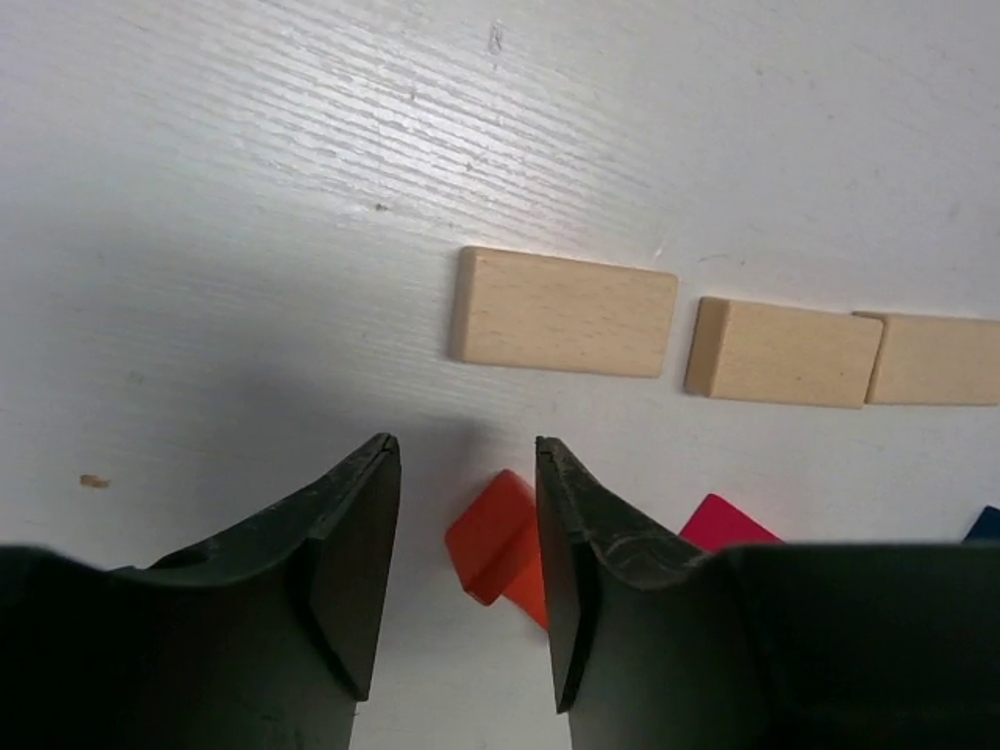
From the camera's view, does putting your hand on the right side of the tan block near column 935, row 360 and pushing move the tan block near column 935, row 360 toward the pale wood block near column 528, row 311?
yes

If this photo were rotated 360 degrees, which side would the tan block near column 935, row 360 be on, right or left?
right

